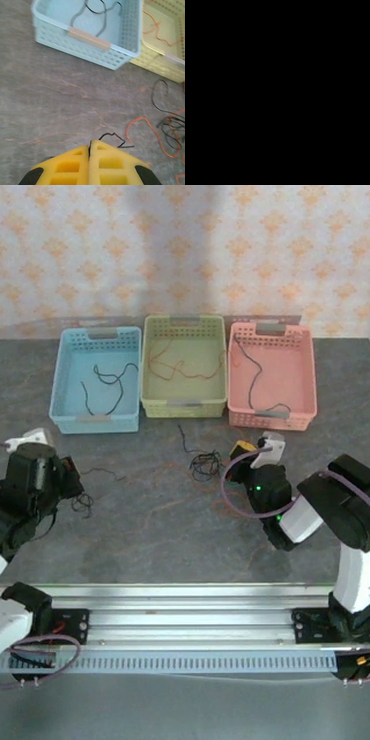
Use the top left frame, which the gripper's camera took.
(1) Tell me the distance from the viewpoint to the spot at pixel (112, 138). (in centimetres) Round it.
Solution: 31
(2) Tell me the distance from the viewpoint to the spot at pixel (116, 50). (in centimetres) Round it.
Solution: 28
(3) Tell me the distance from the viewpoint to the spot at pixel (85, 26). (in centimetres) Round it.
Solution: 38
